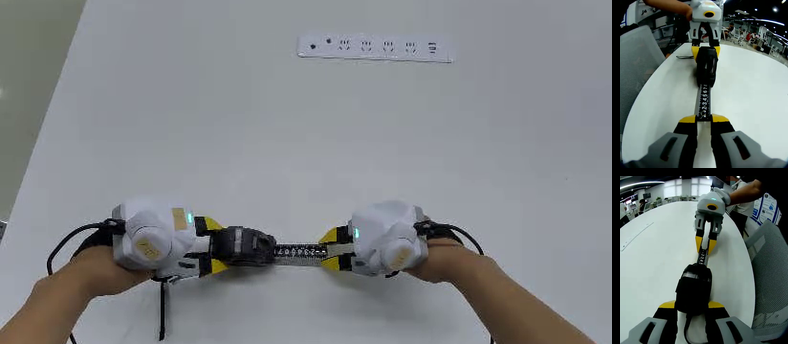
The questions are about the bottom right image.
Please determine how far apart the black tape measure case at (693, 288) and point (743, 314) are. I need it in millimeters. distance from the black tape measure case at (693, 288) to point (743, 314) is roughly 156 mm
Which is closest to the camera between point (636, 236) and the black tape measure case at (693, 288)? From the camera's viewpoint, the closer of point (636, 236) and the black tape measure case at (693, 288) is the black tape measure case at (693, 288).
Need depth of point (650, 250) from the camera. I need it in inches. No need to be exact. The camera sees point (650, 250) at a depth of 9 in.
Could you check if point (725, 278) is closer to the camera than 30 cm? yes
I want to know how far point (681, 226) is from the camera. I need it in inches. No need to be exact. Relative to the camera, point (681, 226) sits at a depth of 14 in.
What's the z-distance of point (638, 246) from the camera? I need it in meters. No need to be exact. Point (638, 246) is at a depth of 0.23 m.
